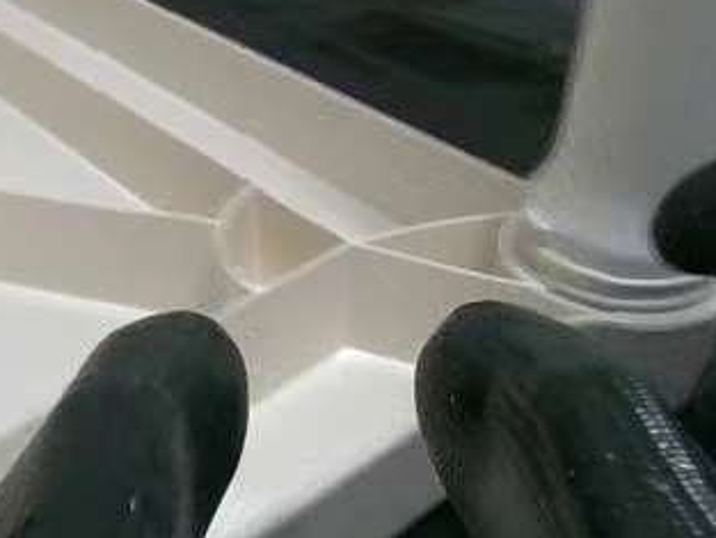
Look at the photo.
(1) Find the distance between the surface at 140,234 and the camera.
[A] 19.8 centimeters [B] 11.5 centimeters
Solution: A
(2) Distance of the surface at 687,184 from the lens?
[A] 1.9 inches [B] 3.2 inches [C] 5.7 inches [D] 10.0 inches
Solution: C
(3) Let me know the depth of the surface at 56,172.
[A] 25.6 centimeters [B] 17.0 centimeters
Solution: A
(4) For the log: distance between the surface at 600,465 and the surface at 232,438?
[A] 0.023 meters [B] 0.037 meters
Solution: B
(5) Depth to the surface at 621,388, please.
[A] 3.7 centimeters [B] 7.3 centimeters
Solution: B
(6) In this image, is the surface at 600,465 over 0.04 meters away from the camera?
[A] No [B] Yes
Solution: B
